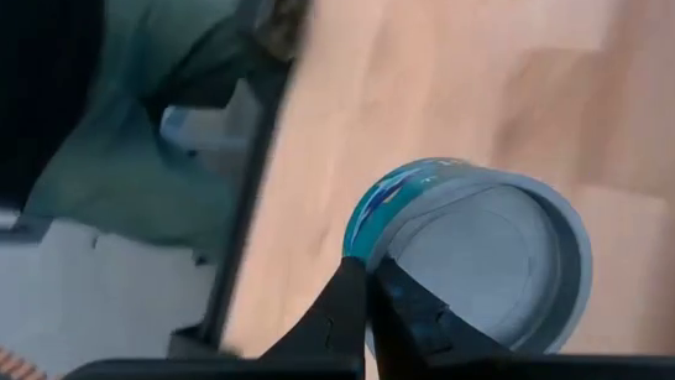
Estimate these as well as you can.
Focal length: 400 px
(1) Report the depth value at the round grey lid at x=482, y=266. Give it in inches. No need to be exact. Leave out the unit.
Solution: 5
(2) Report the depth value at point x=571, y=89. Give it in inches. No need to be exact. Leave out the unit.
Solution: 9
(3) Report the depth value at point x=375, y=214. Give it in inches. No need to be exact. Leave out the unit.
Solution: 5
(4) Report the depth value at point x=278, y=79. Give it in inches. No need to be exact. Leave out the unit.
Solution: 12
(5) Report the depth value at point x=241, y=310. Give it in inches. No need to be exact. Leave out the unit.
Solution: 11
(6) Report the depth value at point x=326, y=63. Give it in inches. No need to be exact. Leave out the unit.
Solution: 11
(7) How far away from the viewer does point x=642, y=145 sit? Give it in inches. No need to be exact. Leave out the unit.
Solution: 9
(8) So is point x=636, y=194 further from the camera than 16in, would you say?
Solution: No.
